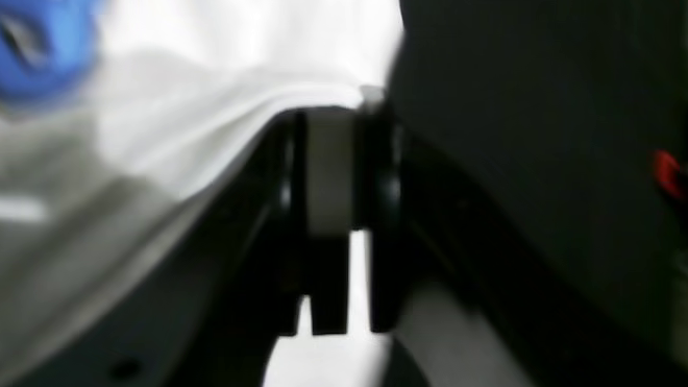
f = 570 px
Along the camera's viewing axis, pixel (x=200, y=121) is 22 centimeters out.
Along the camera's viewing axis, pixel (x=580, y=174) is 44 centimeters out.
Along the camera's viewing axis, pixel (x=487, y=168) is 35 centimeters out.
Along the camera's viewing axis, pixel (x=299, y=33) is 25 centimeters out.
